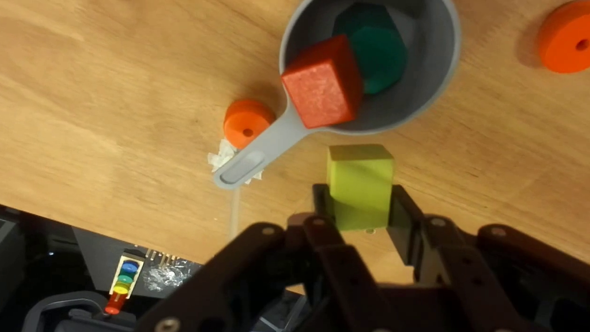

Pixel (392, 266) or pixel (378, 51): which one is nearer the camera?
Pixel (378, 51)
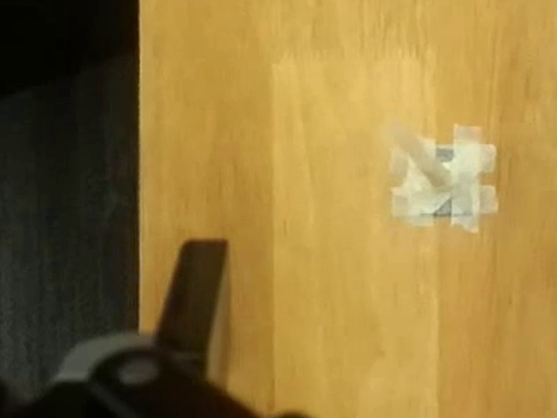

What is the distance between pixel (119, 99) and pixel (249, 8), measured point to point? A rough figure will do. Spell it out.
Eight hundred ten millimetres
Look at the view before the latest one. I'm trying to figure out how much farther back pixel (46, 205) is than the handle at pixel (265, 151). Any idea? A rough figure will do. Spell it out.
One hundred thirty-one millimetres
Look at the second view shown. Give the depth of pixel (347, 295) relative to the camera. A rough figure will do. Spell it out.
Four hundred fifty-four millimetres
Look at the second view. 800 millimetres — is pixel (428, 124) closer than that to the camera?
Yes
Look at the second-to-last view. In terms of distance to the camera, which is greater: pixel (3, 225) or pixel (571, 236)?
Pixel (3, 225)
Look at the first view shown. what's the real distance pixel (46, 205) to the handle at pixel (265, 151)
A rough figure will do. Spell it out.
Two hundred sixty-seven millimetres
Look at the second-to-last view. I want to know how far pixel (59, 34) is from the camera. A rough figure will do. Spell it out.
Two hundred twenty-five millimetres
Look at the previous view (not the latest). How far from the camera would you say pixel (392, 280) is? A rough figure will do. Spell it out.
Four hundred eleven millimetres
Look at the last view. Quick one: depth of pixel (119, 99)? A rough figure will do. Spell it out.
One thousand two hundred forty-eight millimetres
